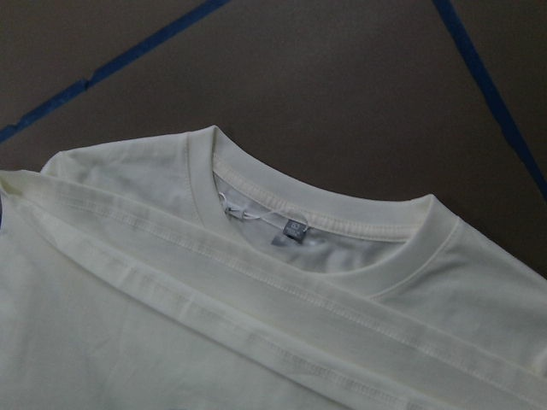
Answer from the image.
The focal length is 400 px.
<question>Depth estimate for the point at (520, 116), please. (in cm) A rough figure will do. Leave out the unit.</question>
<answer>27</answer>
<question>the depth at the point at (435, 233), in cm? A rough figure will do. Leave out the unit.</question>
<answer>27</answer>
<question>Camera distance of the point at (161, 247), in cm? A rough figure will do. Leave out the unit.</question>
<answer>31</answer>
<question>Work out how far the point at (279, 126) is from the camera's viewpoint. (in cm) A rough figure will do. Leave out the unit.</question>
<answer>29</answer>
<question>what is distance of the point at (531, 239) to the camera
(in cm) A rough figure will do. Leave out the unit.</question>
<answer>27</answer>
